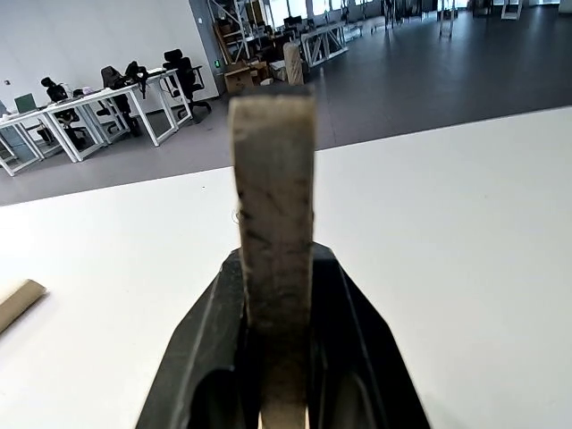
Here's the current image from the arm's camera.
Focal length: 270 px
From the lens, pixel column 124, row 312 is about 21 centimetres away.
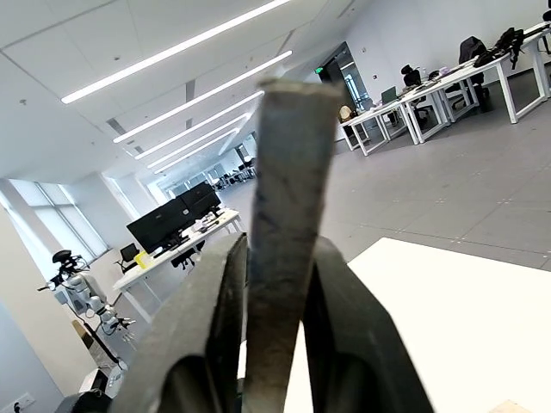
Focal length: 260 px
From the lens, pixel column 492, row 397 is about 32 centimetres away.
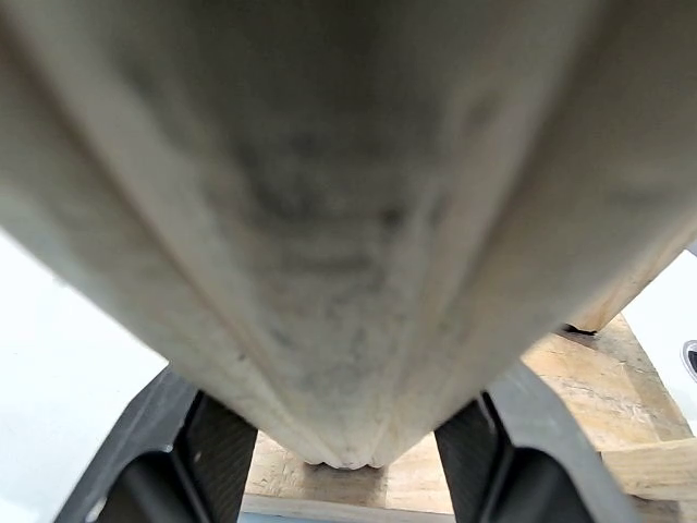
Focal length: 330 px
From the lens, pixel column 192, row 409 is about 6 centimetres away.
